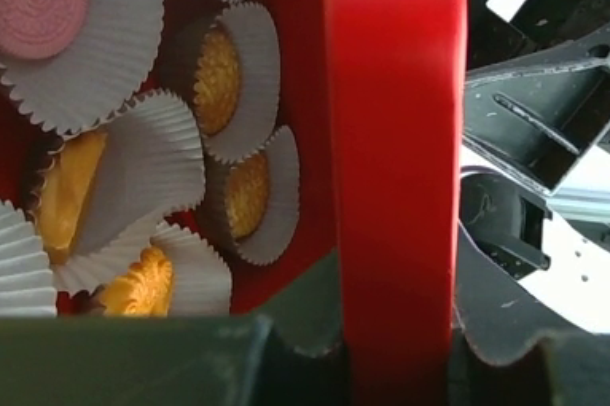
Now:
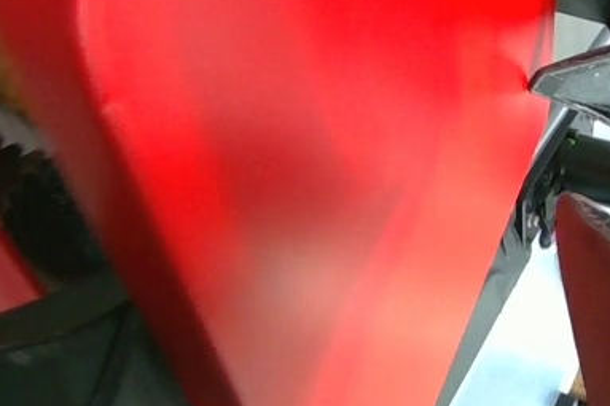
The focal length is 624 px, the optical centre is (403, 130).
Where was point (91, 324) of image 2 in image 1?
on the gripper
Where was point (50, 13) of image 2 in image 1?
moved
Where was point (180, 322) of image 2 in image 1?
on the gripper
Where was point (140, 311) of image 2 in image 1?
on the gripper
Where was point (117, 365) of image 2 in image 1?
on the gripper
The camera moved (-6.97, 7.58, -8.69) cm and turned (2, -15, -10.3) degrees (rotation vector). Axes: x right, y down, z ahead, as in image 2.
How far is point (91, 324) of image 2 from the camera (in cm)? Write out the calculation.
In image 1: it moves with the camera, so can't triangulate
Depth ≈ 7.4 cm
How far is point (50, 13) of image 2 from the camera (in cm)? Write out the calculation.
In image 1: it moved, so can't triangulate
Depth ≈ 6.5 cm
